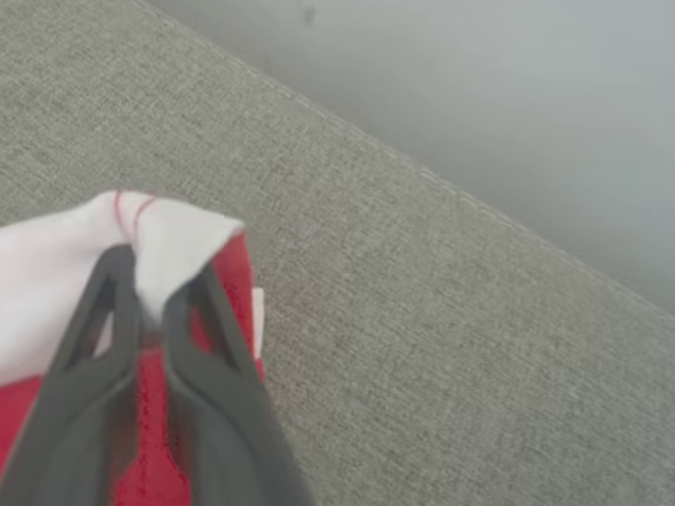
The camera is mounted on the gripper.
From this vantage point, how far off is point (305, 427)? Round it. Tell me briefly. 15 cm.
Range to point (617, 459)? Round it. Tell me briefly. Close to 18 cm.
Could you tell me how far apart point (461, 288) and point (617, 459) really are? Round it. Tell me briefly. 5 cm or so.
